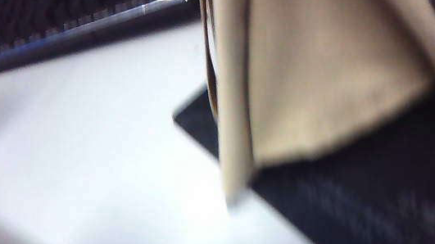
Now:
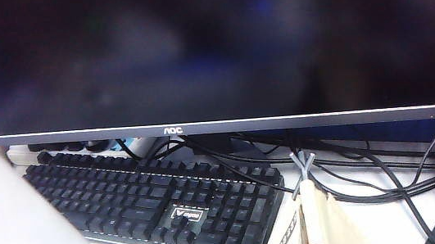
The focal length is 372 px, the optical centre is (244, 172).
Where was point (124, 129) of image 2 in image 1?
out of view
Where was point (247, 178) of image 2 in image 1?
out of view
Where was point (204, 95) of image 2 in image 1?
out of view
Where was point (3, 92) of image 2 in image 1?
out of view
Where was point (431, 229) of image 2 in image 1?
out of view
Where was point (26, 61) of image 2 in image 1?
out of view
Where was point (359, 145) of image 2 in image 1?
out of view
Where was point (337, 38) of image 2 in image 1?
out of view
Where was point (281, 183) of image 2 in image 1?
out of view
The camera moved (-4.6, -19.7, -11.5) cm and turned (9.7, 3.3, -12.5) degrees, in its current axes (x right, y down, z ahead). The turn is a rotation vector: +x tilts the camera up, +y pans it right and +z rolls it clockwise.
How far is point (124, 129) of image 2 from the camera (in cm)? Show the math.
In image 1: out of view, so can't triangulate
Depth ≈ 45.3 cm
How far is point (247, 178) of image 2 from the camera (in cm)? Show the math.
In image 1: out of view, so can't triangulate
Depth ≈ 48.1 cm
